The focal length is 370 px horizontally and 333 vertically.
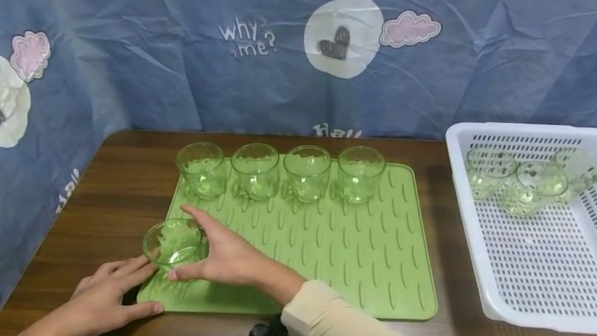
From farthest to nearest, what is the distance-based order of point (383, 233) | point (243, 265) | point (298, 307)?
point (383, 233)
point (243, 265)
point (298, 307)

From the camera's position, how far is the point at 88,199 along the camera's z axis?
0.635 m

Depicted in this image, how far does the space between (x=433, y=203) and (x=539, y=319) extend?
0.256 metres

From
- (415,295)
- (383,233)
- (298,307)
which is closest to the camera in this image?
(298,307)

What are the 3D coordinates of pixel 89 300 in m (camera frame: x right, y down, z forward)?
(-0.238, 0.167, 0.418)

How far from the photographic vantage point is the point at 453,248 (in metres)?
0.532

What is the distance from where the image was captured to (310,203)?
0.600m

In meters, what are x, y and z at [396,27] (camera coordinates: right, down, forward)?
(0.146, -0.230, 0.571)

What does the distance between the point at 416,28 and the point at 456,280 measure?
16.26 inches

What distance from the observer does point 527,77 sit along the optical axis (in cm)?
59.7

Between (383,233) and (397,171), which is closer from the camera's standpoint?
(383,233)

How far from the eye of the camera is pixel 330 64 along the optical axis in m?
0.579

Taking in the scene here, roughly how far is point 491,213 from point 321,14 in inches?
15.80

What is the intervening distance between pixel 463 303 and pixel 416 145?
0.344 m

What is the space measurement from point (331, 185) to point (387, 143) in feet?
0.557

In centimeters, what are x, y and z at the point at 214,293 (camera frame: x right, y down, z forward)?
(-11.4, 18.8, 49.1)

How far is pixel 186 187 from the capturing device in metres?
0.631

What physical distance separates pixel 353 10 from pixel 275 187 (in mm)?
309

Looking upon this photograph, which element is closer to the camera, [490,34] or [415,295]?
[415,295]

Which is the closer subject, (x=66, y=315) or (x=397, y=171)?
(x=66, y=315)

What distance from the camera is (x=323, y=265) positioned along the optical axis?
1.699 feet

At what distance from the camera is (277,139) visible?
0.724m

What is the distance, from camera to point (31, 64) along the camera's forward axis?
0.535 m
